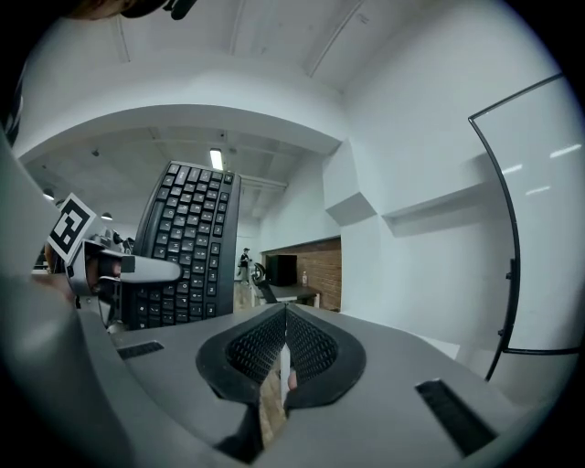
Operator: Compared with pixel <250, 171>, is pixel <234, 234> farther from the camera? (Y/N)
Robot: N
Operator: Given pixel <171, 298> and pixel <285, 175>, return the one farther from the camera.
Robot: pixel <285, 175>
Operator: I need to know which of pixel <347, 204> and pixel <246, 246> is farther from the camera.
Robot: pixel <246, 246>
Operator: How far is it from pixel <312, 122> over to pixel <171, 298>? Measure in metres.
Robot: 1.283 m
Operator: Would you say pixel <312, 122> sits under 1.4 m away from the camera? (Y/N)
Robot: Y
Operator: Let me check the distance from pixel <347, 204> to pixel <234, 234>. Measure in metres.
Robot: 0.954 m
